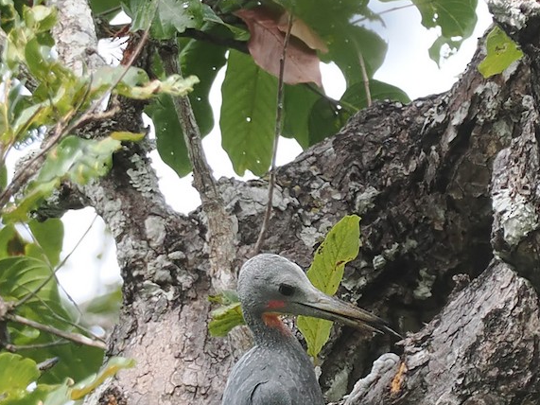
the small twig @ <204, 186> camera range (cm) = 102.0
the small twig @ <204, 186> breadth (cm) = 1.3
